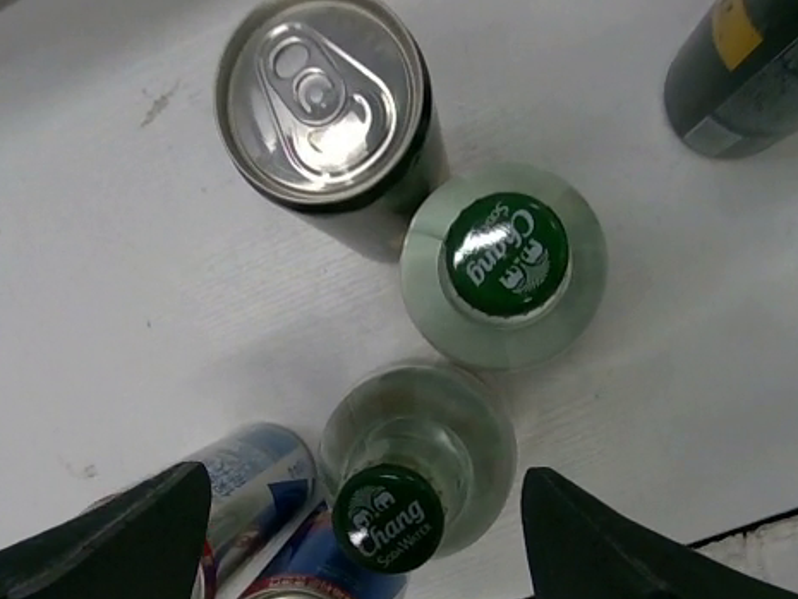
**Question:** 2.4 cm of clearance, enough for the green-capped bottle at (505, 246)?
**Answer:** Nope

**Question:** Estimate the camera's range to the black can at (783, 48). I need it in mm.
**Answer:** That's 182 mm.

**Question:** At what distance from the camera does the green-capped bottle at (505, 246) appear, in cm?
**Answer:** 14.2 cm or so.

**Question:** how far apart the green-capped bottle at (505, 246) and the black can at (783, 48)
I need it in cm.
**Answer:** Just about 11.2 cm.

